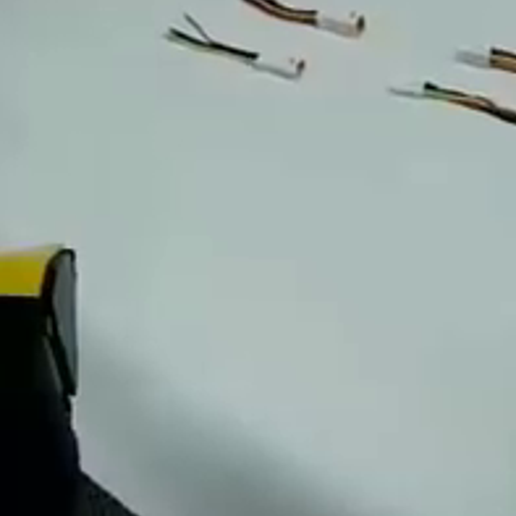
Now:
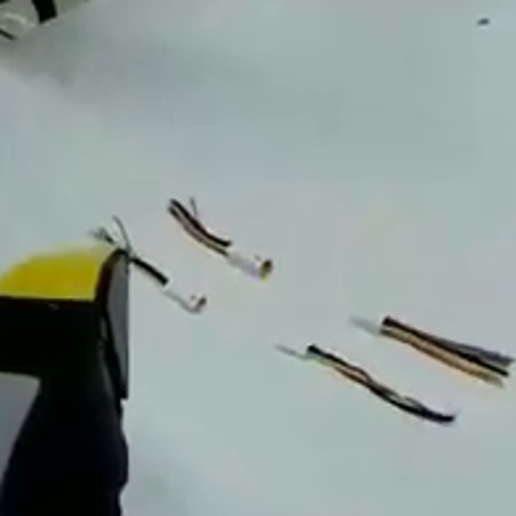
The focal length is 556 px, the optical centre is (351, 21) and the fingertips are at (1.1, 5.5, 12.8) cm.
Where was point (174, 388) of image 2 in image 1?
[283, 152]
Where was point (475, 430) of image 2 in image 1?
out of view
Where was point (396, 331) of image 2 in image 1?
[506, 60]
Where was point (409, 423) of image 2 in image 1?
out of view
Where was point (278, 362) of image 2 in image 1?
[392, 104]
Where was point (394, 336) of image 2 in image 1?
[503, 66]
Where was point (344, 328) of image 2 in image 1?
[452, 66]
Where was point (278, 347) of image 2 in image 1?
[391, 89]
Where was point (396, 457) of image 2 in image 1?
out of view
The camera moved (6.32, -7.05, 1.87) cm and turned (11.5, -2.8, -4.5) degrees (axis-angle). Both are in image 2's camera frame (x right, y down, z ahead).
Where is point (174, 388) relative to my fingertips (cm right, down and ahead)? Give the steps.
Match in image 1: (283, 152)
Lens distortion: too large to triangulate
Depth ≈ 21.4 cm
Right of the camera ≈ -8.5 cm
Down from the camera ≈ 17.7 cm
Offset = (right, down, depth) − fingertips = (-8.5, 17.7, 21.4) − (1.1, 5.5, 12.8) = (-9.6, 12.2, 8.6) cm
Between the fingers? no
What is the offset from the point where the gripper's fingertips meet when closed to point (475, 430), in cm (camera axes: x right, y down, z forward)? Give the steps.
Match in image 1: out of view, so can't triangulate
Depth ≈ 18.6 cm
Right of the camera ≈ 5.3 cm
Down from the camera ≈ 17.6 cm
Offset = (right, down, depth) − fingertips = (5.3, 17.6, 18.6) − (1.1, 5.5, 12.8) = (4.2, 12.1, 5.8) cm
Between the fingers? no
